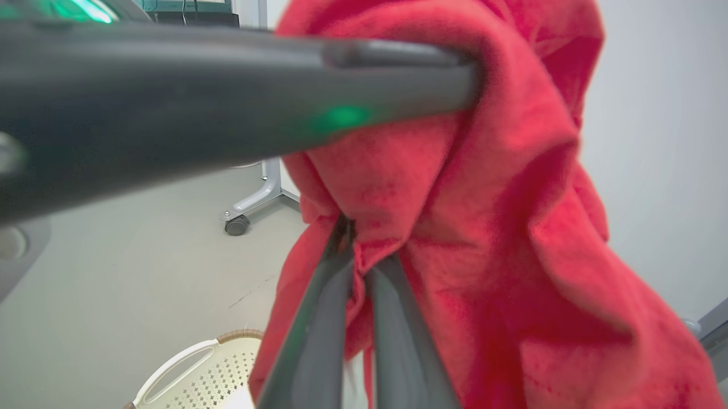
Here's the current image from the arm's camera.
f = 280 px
### Checking: how far is the spot at (x=248, y=307) from my camera right now? No need to be exact. Use a full sentence.
The camera sees the spot at (x=248, y=307) at a depth of 60cm.

### Find the distance between the spot at (x=270, y=196) and the camera. No need to be exact. Use a full sentence.
Relative to the camera, the spot at (x=270, y=196) sits at a depth of 88cm.

### Straight-line distance, the spot at (x=623, y=61) to the spot at (x=209, y=318)? No need to be exact. Use a full sentence.
Measured in 3D, the distance from the spot at (x=623, y=61) to the spot at (x=209, y=318) is 82cm.

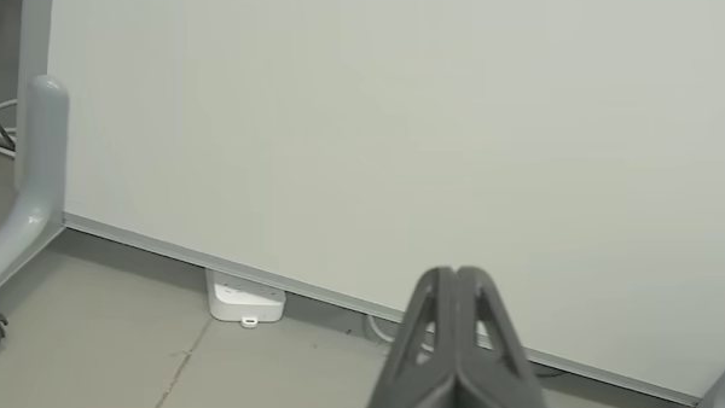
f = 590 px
### Checking: how far is the spot at (x=201, y=215) from my camera right now? No need to be exact. Use a full sentence.
The camera sees the spot at (x=201, y=215) at a depth of 76cm.

### Find the distance between the spot at (x=544, y=192) and the camera. No need to be exact. Use a full sentence.
Relative to the camera, the spot at (x=544, y=192) sits at a depth of 68cm.

### Straight-line distance, the spot at (x=155, y=377) to the spot at (x=544, y=192)? No need to be exact. Use a full sentence.
Measured in 3D, the distance from the spot at (x=155, y=377) to the spot at (x=544, y=192) is 49cm.

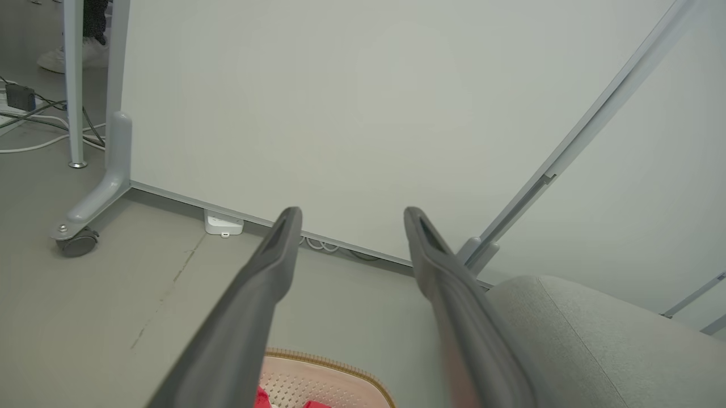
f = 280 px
### Checking: how far is the spot at (x=615, y=181) from my camera right now? No need to be exact. Use a full sentence.
The camera sees the spot at (x=615, y=181) at a depth of 78cm.

### Find the distance between the spot at (x=144, y=390) and the camera. No need to be exact. Use a full sentence.
Relative to the camera, the spot at (x=144, y=390) sits at a depth of 42cm.

### Straight-line distance, the spot at (x=615, y=181) to the spot at (x=70, y=369)? No need to be exact. Use a full sentence.
Measured in 3D, the distance from the spot at (x=615, y=181) to the spot at (x=70, y=369) is 127cm.

